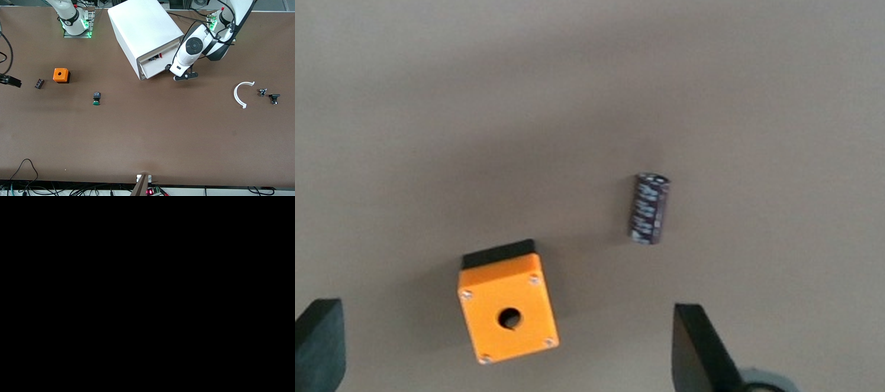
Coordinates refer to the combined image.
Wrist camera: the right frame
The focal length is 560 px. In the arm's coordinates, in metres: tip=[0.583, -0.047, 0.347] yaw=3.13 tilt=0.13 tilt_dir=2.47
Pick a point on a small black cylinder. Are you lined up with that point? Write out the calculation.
Small black cylinder: pixel (650, 205)
Spot straight below the gripper: (494, 105)
Gap right in the picture ≈ 0.141 m
Gap up in the picture ≈ -0.097 m
Picture right, in the arm's axes = (cos(yaw), sin(yaw)) = (cos(3.13), sin(3.13)) = (-1.000, 0.012)
Picture up, in the arm's axes = (-sin(yaw), cos(yaw)) = (-0.012, -1.000)
Move = gap right × picture right + gap up × picture up = 0.141 × (-1.000, 0.012) + (-0.097) × (-0.012, -1.000) = (-0.140, 0.099) m
Target = tip + move = (0.583, -0.047) + (-0.140, 0.099) = (0.443, 0.052) m
Length of the move = √((-0.140)² + 0.099²) = 0.171 m
Lined up (within 0.02 m)? 0.171 ≥ 0.02, so no
